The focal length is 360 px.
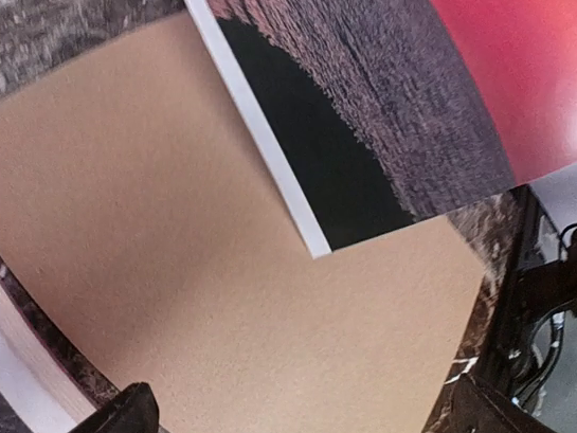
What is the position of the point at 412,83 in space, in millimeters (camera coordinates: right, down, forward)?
(72, -77, 193)

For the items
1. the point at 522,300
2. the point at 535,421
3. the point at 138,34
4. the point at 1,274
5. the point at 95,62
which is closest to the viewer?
the point at 535,421

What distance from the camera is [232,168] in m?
0.260

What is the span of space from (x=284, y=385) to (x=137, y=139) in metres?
0.193

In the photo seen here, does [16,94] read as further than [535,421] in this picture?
Yes

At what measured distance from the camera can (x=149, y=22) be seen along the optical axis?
0.277 m

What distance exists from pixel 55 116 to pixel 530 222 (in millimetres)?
592

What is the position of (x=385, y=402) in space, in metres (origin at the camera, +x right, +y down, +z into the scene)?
(0.074, 0.143, 0.247)

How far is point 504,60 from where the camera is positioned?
0.174 metres

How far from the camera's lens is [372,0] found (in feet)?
0.602

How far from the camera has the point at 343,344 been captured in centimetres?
25.0

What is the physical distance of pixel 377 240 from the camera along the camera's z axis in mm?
300

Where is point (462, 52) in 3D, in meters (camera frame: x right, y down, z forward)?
(0.101, -0.096, 0.181)

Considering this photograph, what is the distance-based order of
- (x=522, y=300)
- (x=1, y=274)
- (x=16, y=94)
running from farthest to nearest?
1. (x=522, y=300)
2. (x=16, y=94)
3. (x=1, y=274)

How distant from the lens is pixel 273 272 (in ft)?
0.808

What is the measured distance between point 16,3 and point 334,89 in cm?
29.2

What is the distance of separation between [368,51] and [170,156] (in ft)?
0.483

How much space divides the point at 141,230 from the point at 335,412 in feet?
0.586

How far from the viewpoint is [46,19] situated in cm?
23.0

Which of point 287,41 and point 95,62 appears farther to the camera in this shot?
point 95,62

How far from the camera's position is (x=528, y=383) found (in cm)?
33.9

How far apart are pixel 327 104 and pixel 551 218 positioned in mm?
531
